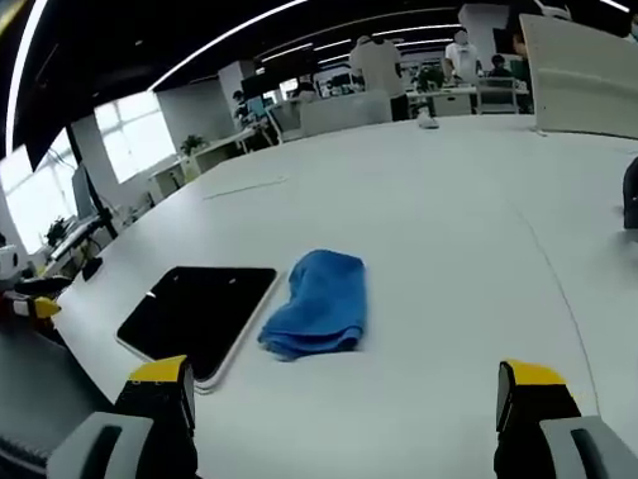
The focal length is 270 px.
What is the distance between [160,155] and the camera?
4650mm

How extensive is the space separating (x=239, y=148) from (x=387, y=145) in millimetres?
4277

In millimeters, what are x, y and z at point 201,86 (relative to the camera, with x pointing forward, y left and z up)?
(5096, 2800, 3592)

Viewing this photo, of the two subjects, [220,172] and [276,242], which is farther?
[220,172]

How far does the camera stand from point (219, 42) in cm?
381.5

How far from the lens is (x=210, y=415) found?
0.170 m

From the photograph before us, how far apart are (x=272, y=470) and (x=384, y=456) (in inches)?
2.89

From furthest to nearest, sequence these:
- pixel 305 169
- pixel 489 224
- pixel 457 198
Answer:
1. pixel 305 169
2. pixel 457 198
3. pixel 489 224

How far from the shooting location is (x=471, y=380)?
5.45 inches

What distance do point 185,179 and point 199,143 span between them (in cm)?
79.3

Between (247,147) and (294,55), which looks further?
(247,147)

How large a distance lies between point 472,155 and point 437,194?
0.204 metres

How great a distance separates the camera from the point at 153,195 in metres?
4.544

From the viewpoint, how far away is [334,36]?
4.402 m

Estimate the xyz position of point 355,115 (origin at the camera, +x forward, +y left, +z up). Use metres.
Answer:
(1.121, -0.160, 0.567)

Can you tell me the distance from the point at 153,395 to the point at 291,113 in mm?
2236

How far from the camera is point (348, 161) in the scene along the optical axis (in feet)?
2.050

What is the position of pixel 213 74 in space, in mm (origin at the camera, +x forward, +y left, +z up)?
(5047, 2539, 3892)

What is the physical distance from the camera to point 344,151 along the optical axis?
72.9 centimetres

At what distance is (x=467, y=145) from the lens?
52.5 cm

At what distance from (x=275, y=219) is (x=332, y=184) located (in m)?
0.143

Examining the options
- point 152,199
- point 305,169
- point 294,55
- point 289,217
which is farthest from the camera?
point 152,199

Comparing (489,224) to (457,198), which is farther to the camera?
(457,198)
